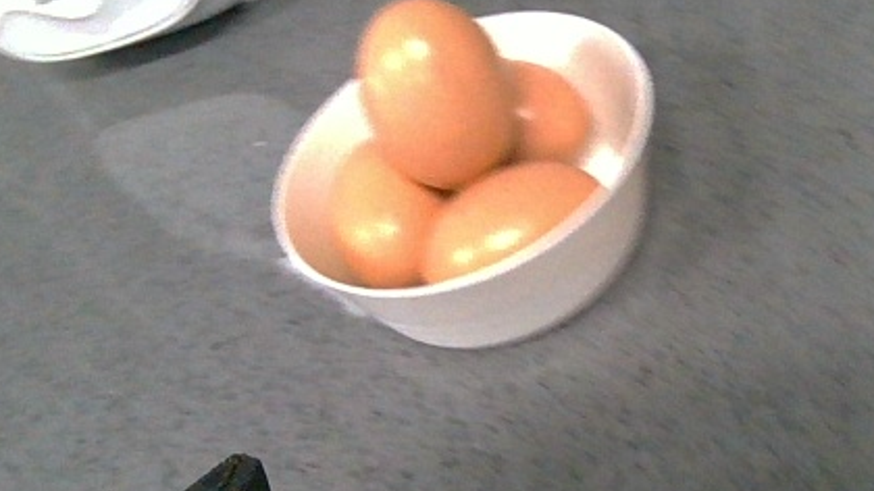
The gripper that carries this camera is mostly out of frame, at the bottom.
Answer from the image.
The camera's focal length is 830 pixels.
The end effector reaches the egg located at (438, 94) with its fingertips after moving 3 cm to the left, 0 cm up and 14 cm forward.
In the gripper's forward direction, the gap from the tips to the white bowl located at (498, 304) measures 12 cm.
Compared with the jaws, the white bowl located at (498, 304) is off to the left.
